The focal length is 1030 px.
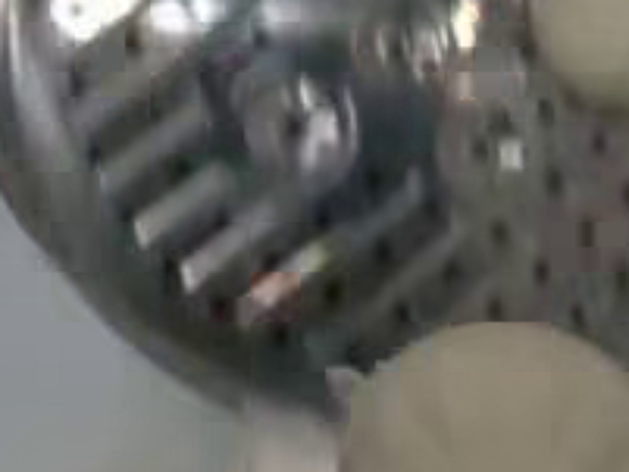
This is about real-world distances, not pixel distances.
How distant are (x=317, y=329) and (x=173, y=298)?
52mm

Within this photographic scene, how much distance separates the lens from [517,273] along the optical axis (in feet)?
1.276

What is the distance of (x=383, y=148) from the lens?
0.393 metres

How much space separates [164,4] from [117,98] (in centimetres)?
4.0

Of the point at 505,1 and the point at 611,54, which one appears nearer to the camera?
the point at 611,54

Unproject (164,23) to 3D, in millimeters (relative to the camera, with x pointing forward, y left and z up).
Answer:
(395, 54, 78)

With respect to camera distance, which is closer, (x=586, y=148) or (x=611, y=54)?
(x=611, y=54)

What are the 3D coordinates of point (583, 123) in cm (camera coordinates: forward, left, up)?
(40.0, -10.7, 4.5)

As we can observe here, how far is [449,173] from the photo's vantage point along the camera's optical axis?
0.394 m

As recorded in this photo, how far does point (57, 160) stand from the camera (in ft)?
1.246

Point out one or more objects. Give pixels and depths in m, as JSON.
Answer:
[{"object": "steamer", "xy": [233, 142], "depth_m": 0.389}]

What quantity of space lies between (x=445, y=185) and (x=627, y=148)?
7.6 cm

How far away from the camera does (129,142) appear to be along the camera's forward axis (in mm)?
387

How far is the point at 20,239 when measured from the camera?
0.529 m

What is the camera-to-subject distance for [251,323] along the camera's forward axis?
380 millimetres

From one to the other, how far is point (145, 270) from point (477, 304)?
12.2cm

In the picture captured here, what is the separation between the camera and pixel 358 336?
1.252 ft
